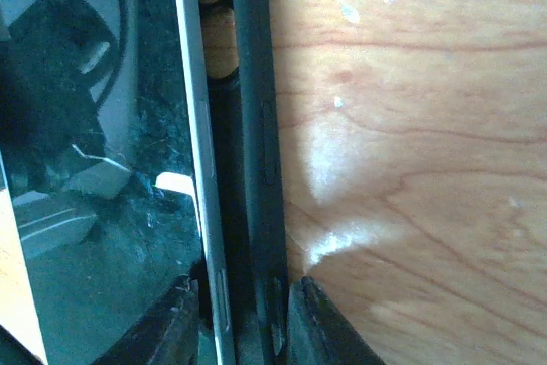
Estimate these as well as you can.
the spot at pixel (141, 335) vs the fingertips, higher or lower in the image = lower
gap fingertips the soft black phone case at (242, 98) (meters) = 0.047
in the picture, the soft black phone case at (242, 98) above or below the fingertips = above
